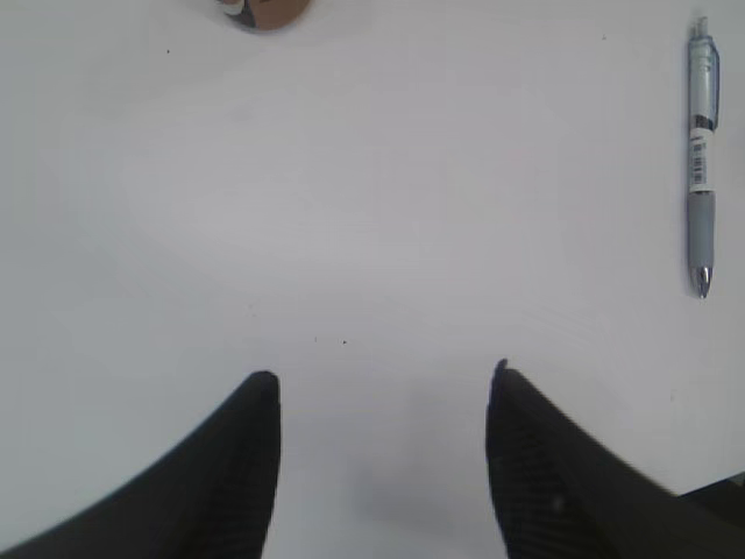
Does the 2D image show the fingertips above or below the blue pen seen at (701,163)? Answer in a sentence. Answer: The fingertips appear below the blue pen seen at (701,163) in the 2D image.
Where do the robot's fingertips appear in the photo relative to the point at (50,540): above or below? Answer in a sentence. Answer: In the photo, the robot's fingertips are above the point at (50,540).
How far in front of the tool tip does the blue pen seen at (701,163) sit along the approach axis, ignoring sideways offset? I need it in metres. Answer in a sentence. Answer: In the gripper's forward direction, the gap from the tips to the blue pen seen at (701,163) measures 0.203 m.
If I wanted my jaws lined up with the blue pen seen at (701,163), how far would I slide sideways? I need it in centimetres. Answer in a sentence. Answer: The horizontal offset in the image from the tool tip to the blue pen seen at (701,163) is 16.9 cm to the right.
